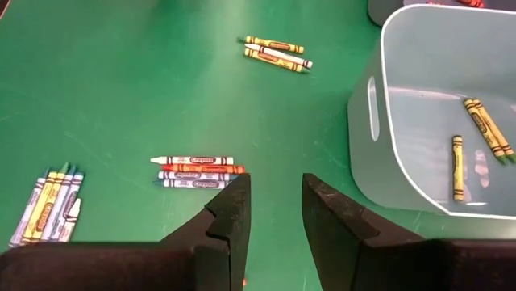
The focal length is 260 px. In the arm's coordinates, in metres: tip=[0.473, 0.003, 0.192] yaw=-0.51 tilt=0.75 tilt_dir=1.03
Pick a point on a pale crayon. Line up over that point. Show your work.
Pale crayon: at (20, 229)
Where the gripper would land: (260, 227)
Gap right in the picture ≈ -0.243 m
Gap up in the picture ≈ -0.006 m
Picture right, in the arm's axes = (cos(yaw), sin(yaw)) = (cos(-0.51), sin(-0.51)) = (0.873, -0.488)
Picture up, in the arm's axes = (-sin(yaw), cos(yaw)) = (0.488, 0.873)
Move = gap right × picture right + gap up × picture up = -0.243 × (0.873, -0.488) + (-0.006) × (0.488, 0.873) = (-0.215, 0.113) m
Target = tip + move = (0.473, 0.003) + (-0.215, 0.113) = (0.258, 0.116) m
Length of the move = √((-0.215)² + 0.113²) = 0.243 m
Lined up before moving (within 0.02 m)? 0.243 ≥ 0.02, so no
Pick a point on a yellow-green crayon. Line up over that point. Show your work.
Yellow-green crayon: at (457, 138)
Where the gripper would land: (260, 227)
Gap right in the picture ≈ 0.242 m
Gap up in the picture ≈ 0.103 m
Picture right, in the arm's axes = (cos(yaw), sin(yaw)) = (cos(-0.51), sin(-0.51)) = (0.873, -0.488)
Picture up, in the arm's axes = (-sin(yaw), cos(yaw)) = (0.488, 0.873)
Move = gap right × picture right + gap up × picture up = 0.242 × (0.873, -0.488) + 0.103 × (0.488, 0.873) = (0.262, -0.028) m
Target = tip + move = (0.473, 0.003) + (0.262, -0.028) = (0.735, -0.025) m
Length of the move = √(0.262² + (-0.028)²) = 0.263 m
Lined up before moving (within 0.02 m)? 0.263 ≥ 0.02, so no
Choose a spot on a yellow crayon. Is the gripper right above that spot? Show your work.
Yellow crayon: at (473, 112)
Where the gripper would land: (260, 227)
Gap right in the picture ≈ 0.273 m
Gap up in the picture ≈ 0.139 m
Picture right, in the arm's axes = (cos(yaw), sin(yaw)) = (cos(-0.51), sin(-0.51)) = (0.873, -0.488)
Picture up, in the arm's axes = (-sin(yaw), cos(yaw)) = (0.488, 0.873)
Move = gap right × picture right + gap up × picture up = 0.273 × (0.873, -0.488) + 0.139 × (0.488, 0.873) = (0.306, -0.012) m
Target = tip + move = (0.473, 0.003) + (0.306, -0.012) = (0.779, -0.009) m
Length of the move = √(0.306² + (-0.012)²) = 0.306 m
Lined up (within 0.02 m)? 0.306 ≥ 0.02, so no
